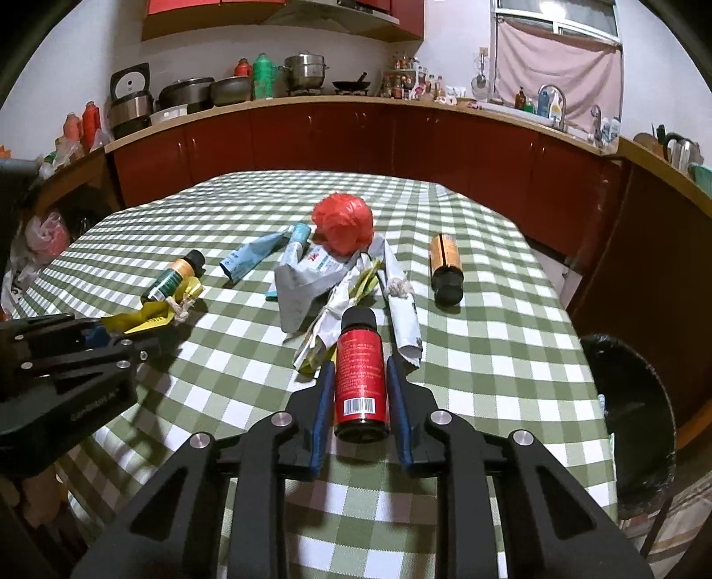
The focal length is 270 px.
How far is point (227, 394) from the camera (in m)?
0.134
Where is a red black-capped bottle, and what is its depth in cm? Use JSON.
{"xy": [359, 374], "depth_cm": 11.7}
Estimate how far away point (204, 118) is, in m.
0.895
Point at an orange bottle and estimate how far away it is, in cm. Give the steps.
Location: (445, 263)
Edge pixels: (430, 271), (462, 269)
Apparent span = √((462 - 430)² + (271 - 269)²) = 32 px
Physical span ≈ 2.4 cm
Depth = focal length · physical span / apparent span = 270 · 2.4 / 32 = 20.2 cm
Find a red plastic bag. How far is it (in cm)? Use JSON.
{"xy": [343, 225], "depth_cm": 20.8}
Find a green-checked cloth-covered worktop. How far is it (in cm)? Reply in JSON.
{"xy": [490, 356], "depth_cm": 15.3}
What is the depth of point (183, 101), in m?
0.875
